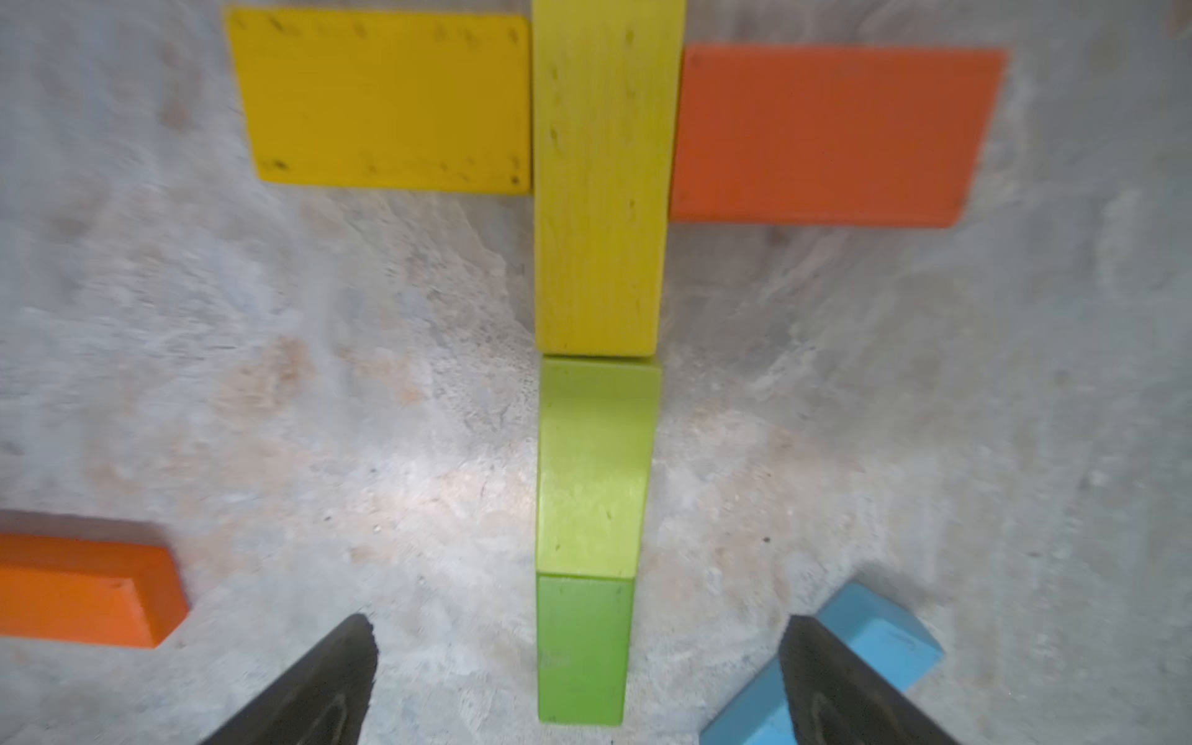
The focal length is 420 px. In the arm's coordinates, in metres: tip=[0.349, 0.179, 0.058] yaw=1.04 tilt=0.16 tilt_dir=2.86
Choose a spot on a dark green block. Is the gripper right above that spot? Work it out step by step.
Dark green block: pixel (585, 609)
Where the gripper would land: (584, 553)
Gap right in the image ~ 0.000 m
Gap up in the image ~ -0.021 m
Image right, in the arm's axes = (cos(yaw), sin(yaw)) = (cos(1.04), sin(1.04)) = (0.506, 0.862)
Image up, in the arm's axes = (-sin(yaw), cos(yaw)) = (-0.862, 0.506)
Move = gap right * image right + gap up * image up = 0.000 * (0.506, 0.862) + (-0.021) * (-0.862, 0.506) = (0.018, -0.011) m
New position = tip + move = (0.349, 0.179) + (0.018, -0.011) = (0.367, 0.168) m
Length of the move = sqrt(0.018**2 + (-0.011)**2) = 0.021 m
Lined up (within 0.02 m)? 0.021 >= 0.02, so no
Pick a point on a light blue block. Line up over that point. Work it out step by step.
Light blue block: pixel (879, 629)
Where the gripper would land: (584, 553)
Gap right in the image ~ 0.090 m
Gap up in the image ~ -0.025 m
Image right, in the arm's axes = (cos(yaw), sin(yaw)) = (cos(1.04), sin(1.04)) = (0.506, 0.862)
Image up, in the arm's axes = (-sin(yaw), cos(yaw)) = (-0.862, 0.506)
Move = gap right * image right + gap up * image up = 0.090 * (0.506, 0.862) + (-0.025) * (-0.862, 0.506) = (0.067, 0.065) m
New position = tip + move = (0.349, 0.179) + (0.067, 0.065) = (0.416, 0.244) m
Length of the move = sqrt(0.067**2 + 0.065**2) = 0.093 m
Lined up already (within 0.02 m)? 0.093 >= 0.02, so no
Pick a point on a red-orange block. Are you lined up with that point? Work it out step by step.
Red-orange block: pixel (826, 135)
Where the gripper would land: (584, 553)
Gap right in the image ~ 0.049 m
Gap up in the image ~ 0.098 m
Image right, in the arm's axes = (cos(yaw), sin(yaw)) = (cos(1.04), sin(1.04)) = (0.506, 0.862)
Image up, in the arm's axes = (-sin(yaw), cos(yaw)) = (-0.862, 0.506)
Move = gap right * image right + gap up * image up = 0.049 * (0.506, 0.862) + 0.098 * (-0.862, 0.506) = (-0.060, 0.092) m
New position = tip + move = (0.349, 0.179) + (-0.060, 0.092) = (0.289, 0.271) m
Length of the move = sqrt((-0.060)**2 + 0.092**2) = 0.110 m
Lined up (within 0.02 m)? 0.110 >= 0.02, so no
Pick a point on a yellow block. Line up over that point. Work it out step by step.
Yellow block: pixel (382, 99)
Where the gripper would land: (584, 553)
Gap right in the image ~ -0.042 m
Gap up in the image ~ 0.105 m
Image right, in the arm's axes = (cos(yaw), sin(yaw)) = (cos(1.04), sin(1.04)) = (0.506, 0.862)
Image up, in the arm's axes = (-sin(yaw), cos(yaw)) = (-0.862, 0.506)
Move = gap right * image right + gap up * image up = -0.042 * (0.506, 0.862) + 0.105 * (-0.862, 0.506) = (-0.112, 0.017) m
New position = tip + move = (0.349, 0.179) + (-0.112, 0.017) = (0.237, 0.196) m
Length of the move = sqrt((-0.112)**2 + 0.017**2) = 0.113 m
Lined up already (within 0.02 m)? 0.113 >= 0.02, so no
